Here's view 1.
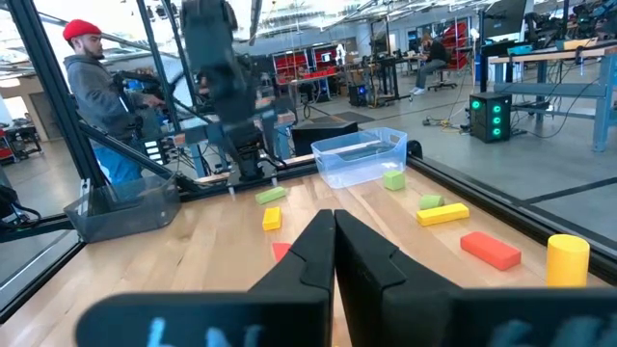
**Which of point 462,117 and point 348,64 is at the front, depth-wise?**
Point 462,117

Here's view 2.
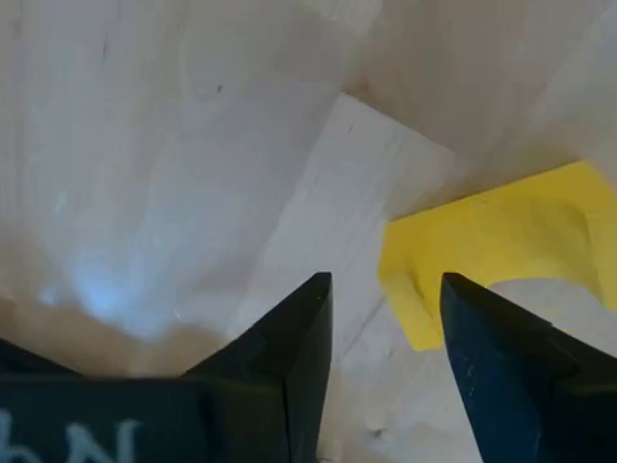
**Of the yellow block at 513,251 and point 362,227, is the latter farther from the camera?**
Yes

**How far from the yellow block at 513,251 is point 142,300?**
0.14 m

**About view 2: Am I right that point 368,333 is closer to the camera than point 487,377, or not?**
No

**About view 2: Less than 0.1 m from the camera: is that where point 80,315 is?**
No

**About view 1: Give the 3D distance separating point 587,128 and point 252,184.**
3.93 m

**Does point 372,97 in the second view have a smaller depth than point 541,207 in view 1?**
Yes

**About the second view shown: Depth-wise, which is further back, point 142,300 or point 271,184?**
Point 142,300

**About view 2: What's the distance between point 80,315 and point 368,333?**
0.13 m

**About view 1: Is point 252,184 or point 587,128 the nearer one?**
Point 252,184

